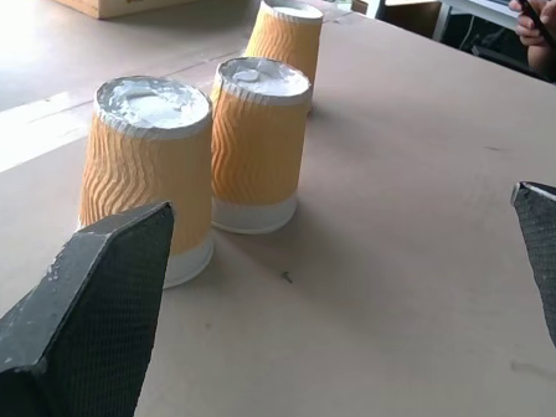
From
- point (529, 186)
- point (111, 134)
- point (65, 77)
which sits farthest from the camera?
point (65, 77)

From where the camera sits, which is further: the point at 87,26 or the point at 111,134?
the point at 87,26

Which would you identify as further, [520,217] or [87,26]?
[87,26]

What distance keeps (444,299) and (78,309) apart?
247mm

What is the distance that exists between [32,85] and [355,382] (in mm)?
326

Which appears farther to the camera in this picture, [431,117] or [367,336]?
[431,117]

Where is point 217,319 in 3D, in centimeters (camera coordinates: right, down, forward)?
(-2.8, 5.3, 23.6)

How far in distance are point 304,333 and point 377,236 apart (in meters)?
0.10

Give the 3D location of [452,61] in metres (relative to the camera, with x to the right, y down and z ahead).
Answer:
(0.240, -0.203, 0.653)

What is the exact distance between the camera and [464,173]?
1.317ft

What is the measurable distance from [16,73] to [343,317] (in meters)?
0.32

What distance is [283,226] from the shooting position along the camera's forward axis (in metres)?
0.30

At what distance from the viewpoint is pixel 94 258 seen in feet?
0.23

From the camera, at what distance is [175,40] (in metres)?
0.51

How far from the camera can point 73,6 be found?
1.707 ft

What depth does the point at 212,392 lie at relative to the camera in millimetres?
205

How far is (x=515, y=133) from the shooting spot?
490mm

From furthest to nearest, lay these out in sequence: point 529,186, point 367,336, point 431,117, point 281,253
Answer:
point 431,117, point 281,253, point 367,336, point 529,186

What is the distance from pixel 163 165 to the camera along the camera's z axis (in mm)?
216

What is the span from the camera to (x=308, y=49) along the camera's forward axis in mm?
398

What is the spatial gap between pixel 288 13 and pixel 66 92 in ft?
0.61

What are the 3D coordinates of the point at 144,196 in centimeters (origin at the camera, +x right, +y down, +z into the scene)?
(-5.9, -0.5, 22.1)

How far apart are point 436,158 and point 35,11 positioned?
42.0 centimetres
